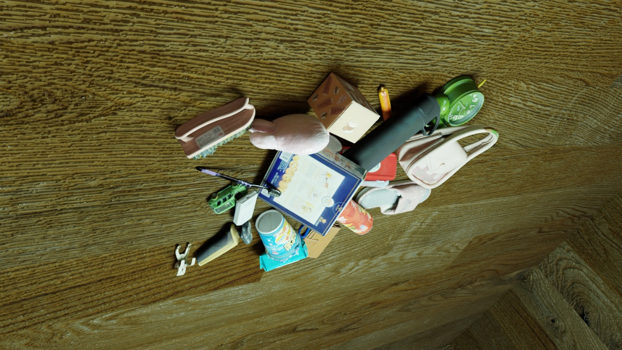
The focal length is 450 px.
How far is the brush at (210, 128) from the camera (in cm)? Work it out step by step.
Edge pixels: (182, 147), (253, 105)
Physical size across the line of sight ≈ 14.7 cm
Size in the image = sqrt((253 - 182)^2 + (147 - 105)^2) = 82 px
Distance = focal length * physical size / size in the image = 450 * 14.7 / 82 = 80.7 cm
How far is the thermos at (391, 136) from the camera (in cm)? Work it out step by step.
Edge pixels: (354, 162), (438, 104)
Physical size across the line of sight ≈ 22.7 cm
Size in the image = sqrt((438 - 354)^2 + (162 - 104)^2) = 102 px
Distance = focal length * physical size / size in the image = 450 * 22.7 / 102 = 100.1 cm
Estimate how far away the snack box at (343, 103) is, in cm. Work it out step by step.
Edge pixels: (317, 87), (366, 132)
Physical size across the line of sight ≈ 13.0 cm
Size in the image = sqrt((366 - 317)^2 + (132 - 87)^2) = 67 px
Distance = focal length * physical size / size in the image = 450 * 13.0 / 67 = 87.3 cm
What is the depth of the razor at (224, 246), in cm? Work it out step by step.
Edge pixels: (195, 256), (251, 230)
Physical size across the line of sight ≈ 14.9 cm
Size in the image = sqrt((251 - 195)^2 + (256 - 230)^2) = 62 px
Distance = focal length * physical size / size in the image = 450 * 14.9 / 62 = 108.1 cm
